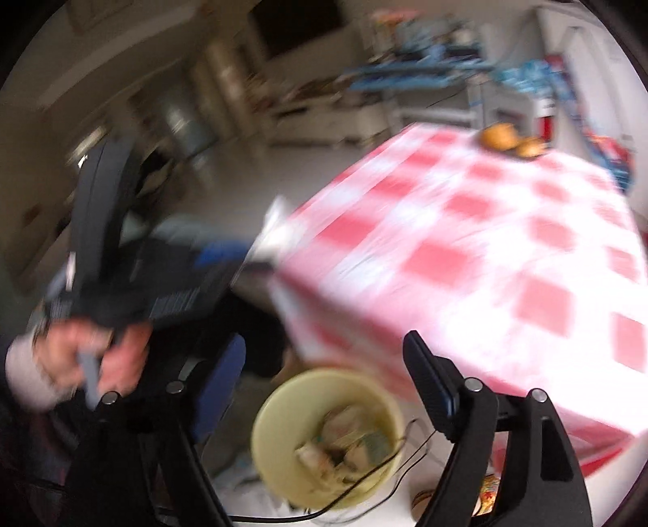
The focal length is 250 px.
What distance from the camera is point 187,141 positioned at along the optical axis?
12.529ft

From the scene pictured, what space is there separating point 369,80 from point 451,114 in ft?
1.68

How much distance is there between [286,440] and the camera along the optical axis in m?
0.40

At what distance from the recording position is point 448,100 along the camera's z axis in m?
1.13

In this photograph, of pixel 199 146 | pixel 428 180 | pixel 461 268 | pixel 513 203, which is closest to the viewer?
pixel 461 268

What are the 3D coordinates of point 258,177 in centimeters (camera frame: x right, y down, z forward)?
(-53.3, -76.7, 186.3)

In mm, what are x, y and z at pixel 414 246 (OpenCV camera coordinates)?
(89, -25, 233)

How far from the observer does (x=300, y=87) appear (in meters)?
1.84

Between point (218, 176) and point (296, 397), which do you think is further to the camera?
point (218, 176)

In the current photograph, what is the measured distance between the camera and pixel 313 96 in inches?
64.02

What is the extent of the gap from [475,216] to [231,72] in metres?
4.38

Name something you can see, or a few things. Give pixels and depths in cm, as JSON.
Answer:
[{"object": "yellow bin", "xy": [328, 437], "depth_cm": 43.6}]

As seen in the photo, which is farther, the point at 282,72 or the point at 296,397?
the point at 282,72

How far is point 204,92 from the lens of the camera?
10.574ft

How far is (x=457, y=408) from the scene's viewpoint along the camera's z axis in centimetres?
6.7

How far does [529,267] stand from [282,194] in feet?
4.76

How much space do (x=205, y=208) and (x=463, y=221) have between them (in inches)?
76.54

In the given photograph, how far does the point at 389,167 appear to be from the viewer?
1.189ft
